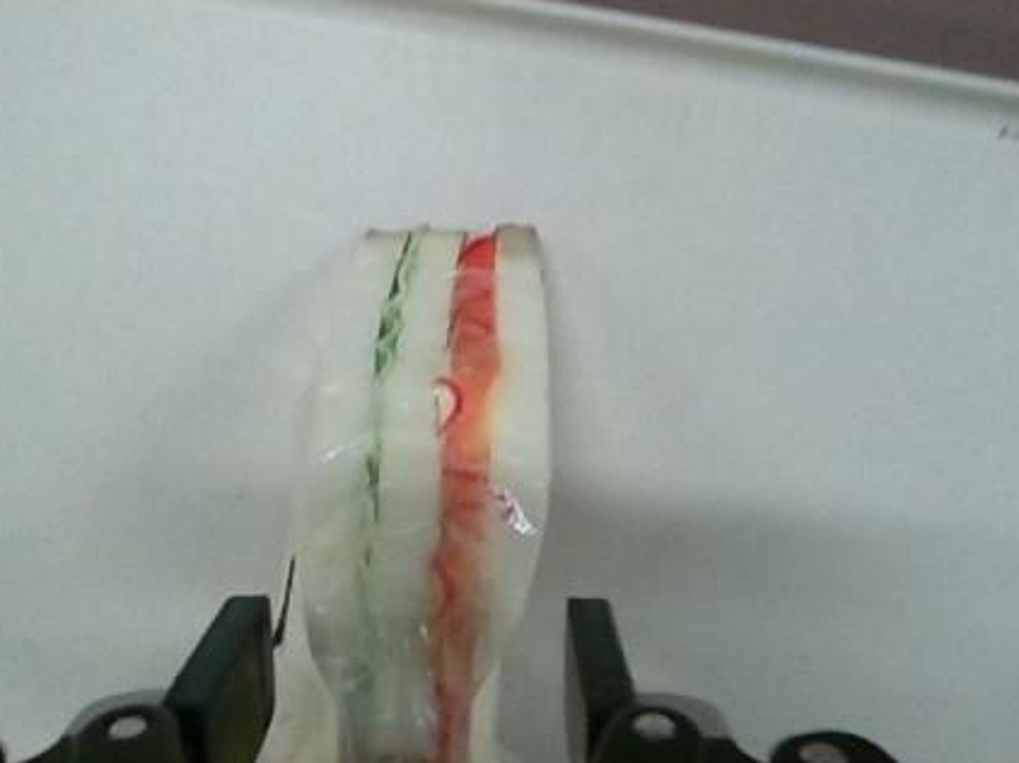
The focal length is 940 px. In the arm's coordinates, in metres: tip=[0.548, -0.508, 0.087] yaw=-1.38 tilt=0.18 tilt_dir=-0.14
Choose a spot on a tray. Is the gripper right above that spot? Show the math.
Tray: pixel (880, 305)
Where the gripper would land: (422, 640)
Offset right in the picture ≈ 0.125 m
Offset up in the picture ≈ 0.060 m
Picture right, in the arm's axes = (cos(yaw), sin(yaw)) = (cos(-1.38), sin(-1.38)) = (0.190, -0.982)
Picture up, in the arm's axes = (-sin(yaw), cos(yaw)) = (0.982, 0.190)
Move = offset right × picture right + offset up × picture up = 0.125 × (0.190, -0.982) + 0.060 × (0.982, 0.190) = (0.083, -0.111) m
New position = tip + move = (0.548, -0.508) + (0.083, -0.111) = (0.631, -0.619) m
Distance to move = √(0.083² + (-0.111)²) = 0.139 m
Lined up (within 0.02 m)? 0.139 ≥ 0.02, so no
